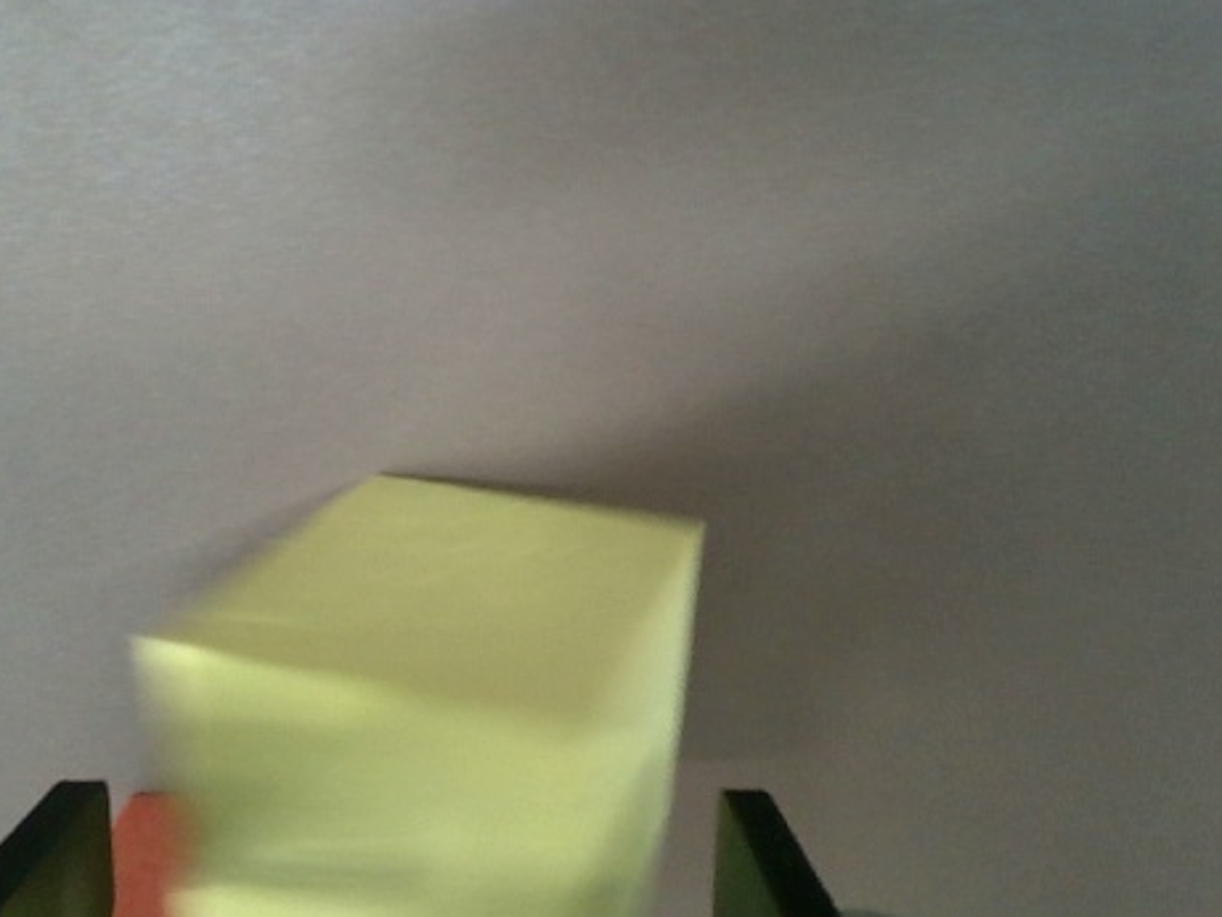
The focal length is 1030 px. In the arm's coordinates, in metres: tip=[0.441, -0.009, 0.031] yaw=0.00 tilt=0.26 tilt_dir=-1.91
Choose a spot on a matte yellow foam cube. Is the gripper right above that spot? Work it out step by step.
Matte yellow foam cube: pixel (414, 714)
Spot straight below the gripper: (415, 842)
Gap right in the image ≈ 0.006 m
Gap up in the image ≈ 0.043 m
Image right, in the arm's axes = (cos(yaw), sin(yaw)) = (cos(0.00), sin(0.00)) = (1.000, 0.000)
Image up, in the arm's axes = (-sin(yaw), cos(yaw)) = (0.000, 1.000)
Move = gap right · image right + gap up · image up = 0.006 · (1.000, 0.000) + 0.043 · (0.000, 1.000) = (0.006, 0.043) m
Goal = tip + move = (0.441, -0.009) + (0.006, 0.043) = (0.447, 0.034) m
Distance to move = √(0.006² + 0.043²) = 0.043 m
Lined up (within 0.02 m)? 0.043 ≥ 0.02, so no
